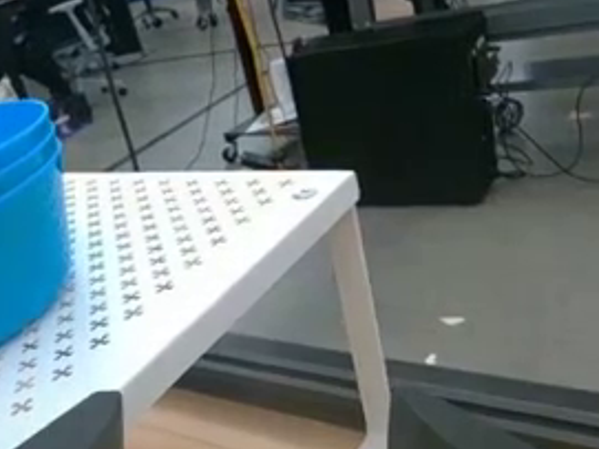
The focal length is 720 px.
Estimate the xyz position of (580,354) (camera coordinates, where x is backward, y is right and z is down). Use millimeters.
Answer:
(-1836, 674, 322)

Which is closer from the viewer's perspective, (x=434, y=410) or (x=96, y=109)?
(x=434, y=410)

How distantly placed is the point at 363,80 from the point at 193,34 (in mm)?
4453

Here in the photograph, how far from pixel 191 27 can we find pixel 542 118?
4535 millimetres

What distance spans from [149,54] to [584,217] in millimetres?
4704

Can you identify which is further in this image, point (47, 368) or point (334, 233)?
point (334, 233)

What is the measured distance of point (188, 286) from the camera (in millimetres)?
231

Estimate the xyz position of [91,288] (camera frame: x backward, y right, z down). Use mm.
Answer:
(-244, -73, 22)

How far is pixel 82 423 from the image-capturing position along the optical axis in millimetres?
87

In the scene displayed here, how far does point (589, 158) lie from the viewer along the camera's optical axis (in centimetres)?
286.2

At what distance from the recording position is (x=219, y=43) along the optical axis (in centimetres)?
618.2

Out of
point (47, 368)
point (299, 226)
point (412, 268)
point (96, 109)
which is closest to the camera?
point (47, 368)

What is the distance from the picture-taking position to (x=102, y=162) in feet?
13.613

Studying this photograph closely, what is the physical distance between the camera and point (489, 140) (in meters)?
2.733

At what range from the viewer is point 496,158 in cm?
282.8

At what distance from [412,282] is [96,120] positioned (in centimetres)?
339.4

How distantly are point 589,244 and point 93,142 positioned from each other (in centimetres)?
319.1

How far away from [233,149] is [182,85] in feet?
6.067

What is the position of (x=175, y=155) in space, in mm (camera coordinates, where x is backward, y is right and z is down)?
(-3793, -662, -360)

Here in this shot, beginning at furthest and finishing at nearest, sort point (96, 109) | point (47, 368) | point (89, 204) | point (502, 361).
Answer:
point (96, 109) → point (502, 361) → point (89, 204) → point (47, 368)

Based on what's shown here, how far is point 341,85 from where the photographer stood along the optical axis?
262.6cm

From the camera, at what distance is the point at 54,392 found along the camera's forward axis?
18.9cm

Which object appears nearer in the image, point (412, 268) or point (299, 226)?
point (299, 226)
